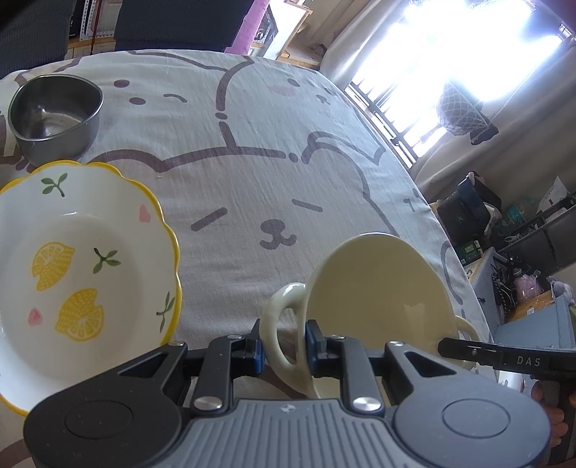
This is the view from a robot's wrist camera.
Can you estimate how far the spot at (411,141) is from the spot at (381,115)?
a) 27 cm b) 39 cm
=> b)
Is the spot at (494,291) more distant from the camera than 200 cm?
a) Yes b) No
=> b)
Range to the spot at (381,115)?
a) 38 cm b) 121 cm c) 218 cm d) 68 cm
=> c)
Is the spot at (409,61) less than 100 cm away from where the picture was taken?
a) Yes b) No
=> b)
